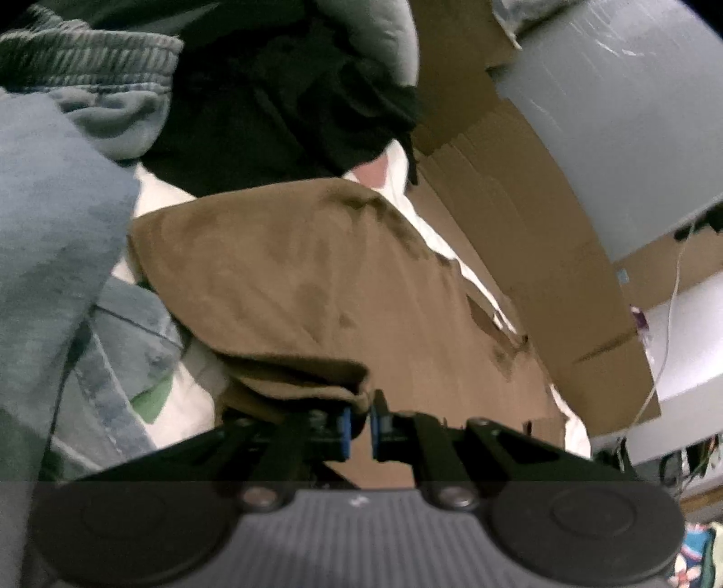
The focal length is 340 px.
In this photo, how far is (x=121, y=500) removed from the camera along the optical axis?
0.154 ft

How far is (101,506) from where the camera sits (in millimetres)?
43

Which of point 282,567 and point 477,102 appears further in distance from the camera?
point 477,102

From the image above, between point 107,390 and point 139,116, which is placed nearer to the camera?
point 107,390

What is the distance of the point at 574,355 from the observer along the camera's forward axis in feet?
1.85

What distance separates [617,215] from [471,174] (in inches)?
11.18

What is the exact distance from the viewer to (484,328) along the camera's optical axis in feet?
1.31

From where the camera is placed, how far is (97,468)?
0.10 m

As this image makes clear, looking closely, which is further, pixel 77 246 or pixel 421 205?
pixel 421 205

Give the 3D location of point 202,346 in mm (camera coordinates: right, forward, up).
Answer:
(-82, 162, -15)

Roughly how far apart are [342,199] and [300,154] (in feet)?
0.17

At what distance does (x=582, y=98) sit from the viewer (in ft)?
1.22

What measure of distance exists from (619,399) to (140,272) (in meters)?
0.80

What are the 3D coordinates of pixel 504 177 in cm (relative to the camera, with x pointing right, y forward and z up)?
(24.0, 48.8, 23.4)

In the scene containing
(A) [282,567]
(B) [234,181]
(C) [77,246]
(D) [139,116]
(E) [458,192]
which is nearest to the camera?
(A) [282,567]

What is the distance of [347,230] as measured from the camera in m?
0.26

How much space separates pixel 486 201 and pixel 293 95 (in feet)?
1.36

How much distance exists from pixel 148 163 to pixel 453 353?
32.1 cm

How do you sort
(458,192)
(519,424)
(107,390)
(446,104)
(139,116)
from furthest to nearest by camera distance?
(458,192) > (446,104) > (519,424) > (139,116) > (107,390)

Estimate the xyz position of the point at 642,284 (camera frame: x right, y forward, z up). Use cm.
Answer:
(71.5, 62.7, 8.4)

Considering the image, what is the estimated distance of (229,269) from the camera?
17.9 cm

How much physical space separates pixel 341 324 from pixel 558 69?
1.798 ft

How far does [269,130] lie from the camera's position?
0.691ft
